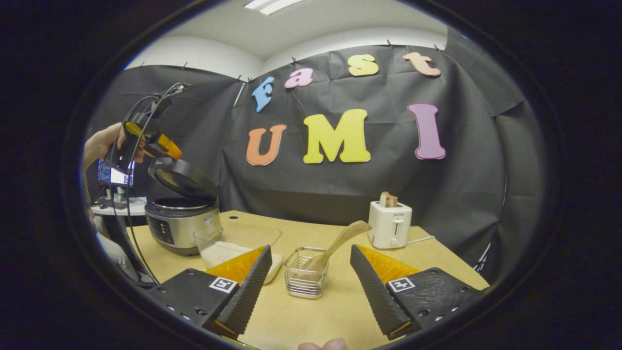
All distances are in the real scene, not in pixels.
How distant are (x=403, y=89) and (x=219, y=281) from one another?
0.956 m

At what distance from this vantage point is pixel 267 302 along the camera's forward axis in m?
0.230

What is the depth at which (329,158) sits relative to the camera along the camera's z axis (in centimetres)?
77.0

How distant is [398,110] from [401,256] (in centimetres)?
69.5

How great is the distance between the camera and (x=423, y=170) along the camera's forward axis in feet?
1.820

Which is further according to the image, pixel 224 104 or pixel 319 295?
pixel 224 104

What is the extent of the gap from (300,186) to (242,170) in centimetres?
51.4

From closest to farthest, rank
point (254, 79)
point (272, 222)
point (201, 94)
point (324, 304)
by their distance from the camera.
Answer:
point (324, 304), point (272, 222), point (201, 94), point (254, 79)

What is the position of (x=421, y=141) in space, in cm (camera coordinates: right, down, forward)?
(48.3, -23.4, 53.4)

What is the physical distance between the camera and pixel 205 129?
1.095 metres

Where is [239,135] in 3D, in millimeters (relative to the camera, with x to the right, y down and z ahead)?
(-572, -505, 1168)

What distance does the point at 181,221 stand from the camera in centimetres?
31.8

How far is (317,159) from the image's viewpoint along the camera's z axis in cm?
80.9

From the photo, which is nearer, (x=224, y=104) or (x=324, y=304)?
(x=324, y=304)

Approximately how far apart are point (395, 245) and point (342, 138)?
0.584 meters

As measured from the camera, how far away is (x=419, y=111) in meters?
0.514

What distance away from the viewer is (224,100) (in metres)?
1.185

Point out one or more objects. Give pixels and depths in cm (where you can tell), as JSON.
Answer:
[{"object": "open rice cooker", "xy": [182, 219], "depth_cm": 32.0}, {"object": "chopstick holder", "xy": [305, 279], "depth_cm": 24.4}, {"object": "wooden spoon", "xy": [337, 245]}]
